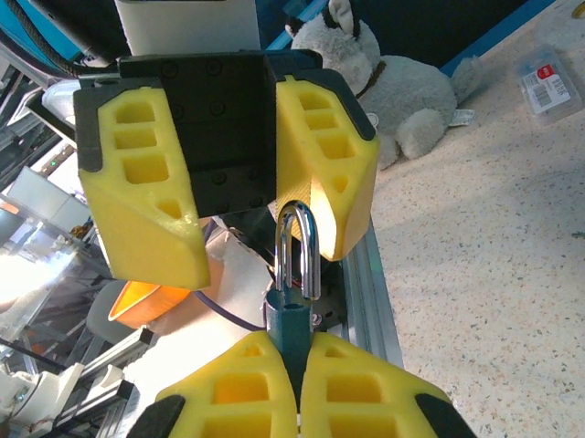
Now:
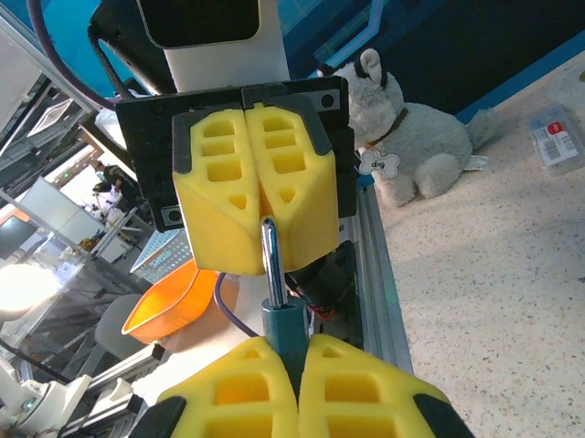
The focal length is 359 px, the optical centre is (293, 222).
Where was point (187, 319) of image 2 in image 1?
[173, 301]
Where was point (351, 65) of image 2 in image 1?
[320, 15]
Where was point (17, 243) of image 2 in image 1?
[7, 235]
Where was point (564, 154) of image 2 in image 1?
[555, 100]
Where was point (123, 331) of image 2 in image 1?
[110, 317]
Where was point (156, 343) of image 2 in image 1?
[145, 327]
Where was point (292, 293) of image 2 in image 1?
[271, 269]
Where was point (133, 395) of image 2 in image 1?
[123, 381]
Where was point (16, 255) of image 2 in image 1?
[7, 247]
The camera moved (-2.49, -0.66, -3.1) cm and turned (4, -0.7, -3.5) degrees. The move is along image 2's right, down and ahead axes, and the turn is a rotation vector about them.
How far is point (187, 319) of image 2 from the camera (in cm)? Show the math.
In image 1: (173, 301)
Lens distortion: small
Without the rotation = (173, 301) rotated by (-4, 0.7, 3.5) degrees = (170, 320)
Parallax in x = 170 − 187 = -17 px
Pixels from centre = 170 − 293 = -123 px
Depth = (focal length × move right − pixels from centre × move ahead) / parallax = (359 × (-2.49) − (-123) × (-3.1)) / (-17) = (-893.91 − 381.3) / (-17) = -1275.21 / (-17) = 75.0 cm
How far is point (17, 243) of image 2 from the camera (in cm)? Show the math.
In image 1: (7, 235)
Lens distortion: small
Without the rotation = (7, 235) rotated by (-4, 0.7, 3.5) degrees = (12, 243)
Parallax in x = 12 − 17 = -5 px, too small to triangulate
Estimated depth ≈ 299.1 cm
